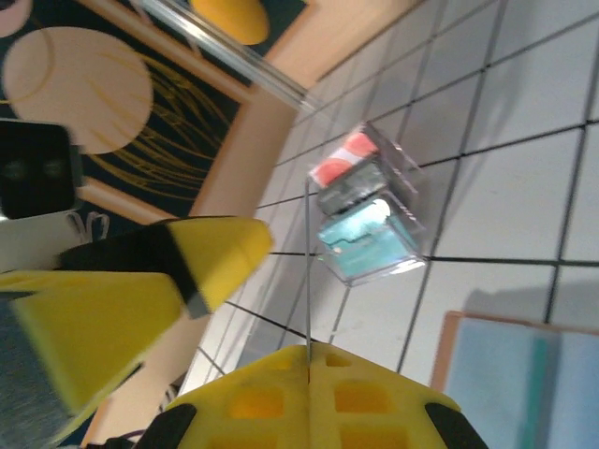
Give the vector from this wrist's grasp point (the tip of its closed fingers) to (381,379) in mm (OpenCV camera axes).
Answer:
(14, -5, -22)

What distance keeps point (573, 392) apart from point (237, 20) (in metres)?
0.83

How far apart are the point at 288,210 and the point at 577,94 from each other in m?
0.43

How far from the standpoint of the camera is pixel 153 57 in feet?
2.56

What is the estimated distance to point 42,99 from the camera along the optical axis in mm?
686

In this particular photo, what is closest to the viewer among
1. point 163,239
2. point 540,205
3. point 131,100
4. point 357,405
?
point 357,405

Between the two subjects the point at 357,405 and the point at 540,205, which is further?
the point at 540,205

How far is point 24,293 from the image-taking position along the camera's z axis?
0.10m

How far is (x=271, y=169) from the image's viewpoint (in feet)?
2.67

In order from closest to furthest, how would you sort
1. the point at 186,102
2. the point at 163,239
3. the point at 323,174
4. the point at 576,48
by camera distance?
the point at 163,239
the point at 576,48
the point at 323,174
the point at 186,102

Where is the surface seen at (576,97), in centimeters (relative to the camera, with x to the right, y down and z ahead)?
(19.7, -9.3, 26.1)

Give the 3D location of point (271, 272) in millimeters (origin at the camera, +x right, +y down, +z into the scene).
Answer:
(-42, 69, 576)

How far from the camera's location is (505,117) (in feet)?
1.01

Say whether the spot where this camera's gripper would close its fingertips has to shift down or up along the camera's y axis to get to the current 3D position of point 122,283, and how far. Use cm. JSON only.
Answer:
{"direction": "up", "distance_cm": 1.8}

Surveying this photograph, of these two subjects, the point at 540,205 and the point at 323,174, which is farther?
the point at 323,174

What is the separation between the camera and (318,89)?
2.550 feet

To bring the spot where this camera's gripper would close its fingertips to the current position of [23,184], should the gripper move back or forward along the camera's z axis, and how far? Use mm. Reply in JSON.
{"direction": "forward", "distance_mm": 67}

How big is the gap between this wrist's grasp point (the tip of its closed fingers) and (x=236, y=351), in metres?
0.50

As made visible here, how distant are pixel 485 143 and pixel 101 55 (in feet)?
2.46

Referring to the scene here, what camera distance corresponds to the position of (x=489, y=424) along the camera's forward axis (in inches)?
8.18

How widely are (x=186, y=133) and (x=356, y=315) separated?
61.1cm

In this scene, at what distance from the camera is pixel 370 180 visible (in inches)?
13.33

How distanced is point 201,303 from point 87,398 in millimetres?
117

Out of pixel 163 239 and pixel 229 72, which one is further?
pixel 229 72

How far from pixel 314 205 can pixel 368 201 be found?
0.744 feet

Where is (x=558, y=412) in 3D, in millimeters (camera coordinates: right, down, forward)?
(130, 93, 183)

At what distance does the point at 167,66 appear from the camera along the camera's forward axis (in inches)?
31.22
